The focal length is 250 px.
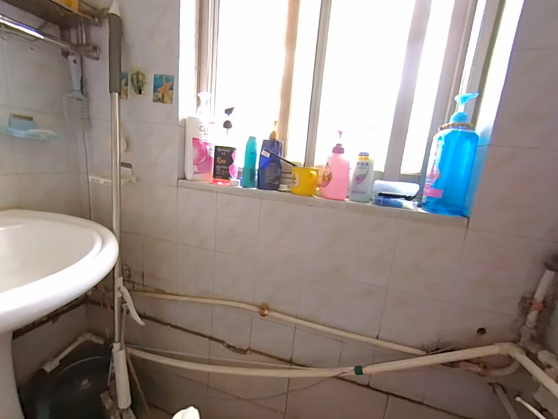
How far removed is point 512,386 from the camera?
2.165 ft

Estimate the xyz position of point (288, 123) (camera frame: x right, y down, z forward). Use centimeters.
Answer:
(3.0, -27.9, 82.7)

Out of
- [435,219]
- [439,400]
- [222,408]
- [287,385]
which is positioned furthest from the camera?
[222,408]

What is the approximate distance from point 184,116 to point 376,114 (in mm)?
600

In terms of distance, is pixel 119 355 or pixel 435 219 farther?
pixel 119 355

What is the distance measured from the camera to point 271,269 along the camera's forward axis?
809 millimetres

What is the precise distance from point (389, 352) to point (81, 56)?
1352 mm

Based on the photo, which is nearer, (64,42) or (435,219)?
(435,219)

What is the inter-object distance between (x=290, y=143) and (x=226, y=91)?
0.286 metres

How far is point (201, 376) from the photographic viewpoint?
93.3 centimetres

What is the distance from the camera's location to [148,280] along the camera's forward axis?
0.950 m

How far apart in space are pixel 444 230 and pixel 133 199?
37.81 inches

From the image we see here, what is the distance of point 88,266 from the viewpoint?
0.575 meters

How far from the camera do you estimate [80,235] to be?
0.755 m

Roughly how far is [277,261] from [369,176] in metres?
0.377

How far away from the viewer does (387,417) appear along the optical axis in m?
0.771

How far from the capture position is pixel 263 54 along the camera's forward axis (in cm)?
82.3

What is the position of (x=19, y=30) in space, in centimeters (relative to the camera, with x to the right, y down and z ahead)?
(-74.3, -51.1, 72.5)

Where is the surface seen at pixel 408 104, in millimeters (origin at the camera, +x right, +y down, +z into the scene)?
(364, -296, 712)

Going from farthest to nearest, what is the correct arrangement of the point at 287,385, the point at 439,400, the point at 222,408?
the point at 222,408 → the point at 287,385 → the point at 439,400

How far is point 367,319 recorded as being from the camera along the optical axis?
0.750m

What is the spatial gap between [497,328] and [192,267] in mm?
896

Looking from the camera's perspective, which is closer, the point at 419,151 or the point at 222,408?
the point at 419,151
